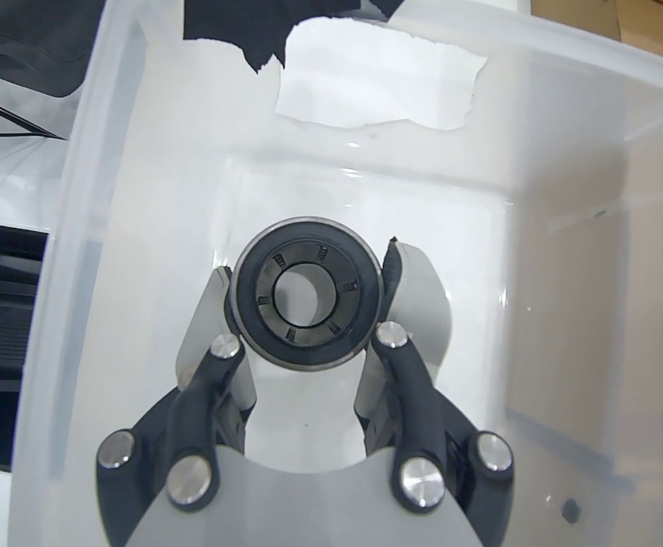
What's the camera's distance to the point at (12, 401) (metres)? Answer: 0.438 metres or so.
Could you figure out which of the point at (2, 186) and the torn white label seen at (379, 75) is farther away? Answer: Looks like the point at (2, 186).
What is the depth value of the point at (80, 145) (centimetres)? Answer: Roughly 7.2 centimetres.
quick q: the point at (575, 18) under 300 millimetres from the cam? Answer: Yes
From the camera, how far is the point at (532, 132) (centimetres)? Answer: Around 12.8 centimetres.
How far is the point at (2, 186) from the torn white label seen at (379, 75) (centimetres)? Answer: Around 50.0 centimetres, point to point.
